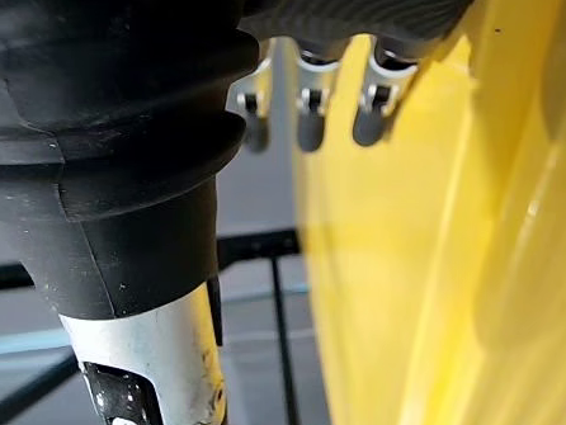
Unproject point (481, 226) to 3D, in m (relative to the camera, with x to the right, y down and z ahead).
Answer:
(0.058, 0.004, 0.116)

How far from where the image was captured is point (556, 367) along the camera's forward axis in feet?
0.49

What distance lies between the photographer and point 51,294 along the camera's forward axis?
0.249 ft

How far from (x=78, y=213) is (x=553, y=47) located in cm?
11.0

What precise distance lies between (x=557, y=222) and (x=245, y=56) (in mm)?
91

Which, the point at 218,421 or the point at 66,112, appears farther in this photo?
the point at 218,421

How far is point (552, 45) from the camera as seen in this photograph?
94mm

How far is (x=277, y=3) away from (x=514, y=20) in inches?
2.37

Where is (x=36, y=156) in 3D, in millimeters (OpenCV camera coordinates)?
(-40, -9, 61)

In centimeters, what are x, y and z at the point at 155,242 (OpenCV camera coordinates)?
(-2.4, 0.6, 7.0)

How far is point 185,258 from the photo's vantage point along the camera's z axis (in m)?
0.07

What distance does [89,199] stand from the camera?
60mm

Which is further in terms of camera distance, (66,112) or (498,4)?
(498,4)

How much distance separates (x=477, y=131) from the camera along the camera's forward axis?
106 mm

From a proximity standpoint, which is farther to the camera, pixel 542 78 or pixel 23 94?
pixel 542 78

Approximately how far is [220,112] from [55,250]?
0.04 meters

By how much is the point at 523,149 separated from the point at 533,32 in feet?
0.09

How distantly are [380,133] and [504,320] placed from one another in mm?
80

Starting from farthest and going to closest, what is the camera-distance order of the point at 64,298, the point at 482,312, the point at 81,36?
the point at 482,312 > the point at 64,298 > the point at 81,36

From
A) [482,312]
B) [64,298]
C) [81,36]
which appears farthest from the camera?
[482,312]

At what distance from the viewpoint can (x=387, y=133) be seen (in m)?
0.15

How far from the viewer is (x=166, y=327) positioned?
0.262 ft

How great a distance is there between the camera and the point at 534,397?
0.515 ft
